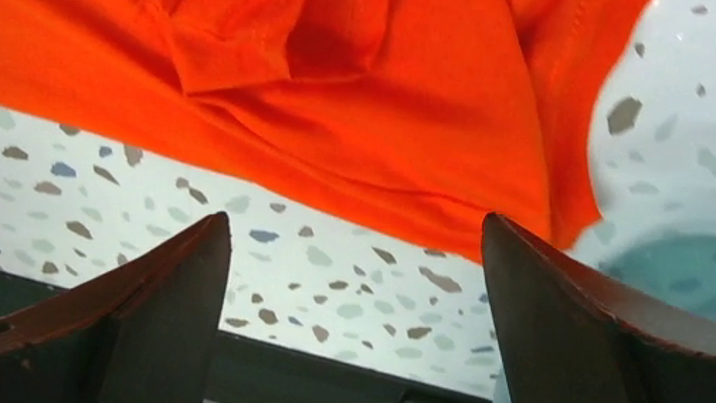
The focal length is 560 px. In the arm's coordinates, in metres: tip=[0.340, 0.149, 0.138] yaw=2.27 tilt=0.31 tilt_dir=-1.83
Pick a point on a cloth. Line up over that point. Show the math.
Cloth: at (359, 10)
Spot straight below the gripper: (404, 43)
Error right in the picture ≈ -0.020 m
Error up in the picture ≈ 0.013 m
Picture right, in the arm's axes = (cos(yaw), sin(yaw)) = (cos(2.27), sin(2.27)) = (-0.644, 0.765)
Picture up, in the arm's axes = (-sin(yaw), cos(yaw)) = (-0.765, -0.644)
Move = error right × picture right + error up × picture up = -0.020 × (-0.644, 0.765) + 0.013 × (-0.765, -0.644) = (0.003, -0.024) m
Target = tip + move = (0.340, 0.149) + (0.003, -0.024) = (0.343, 0.125) m
Distance to move = √(0.003² + (-0.024)²) = 0.024 m
Already lined up (within 0.02 m)? 0.024 ≥ 0.02, so no
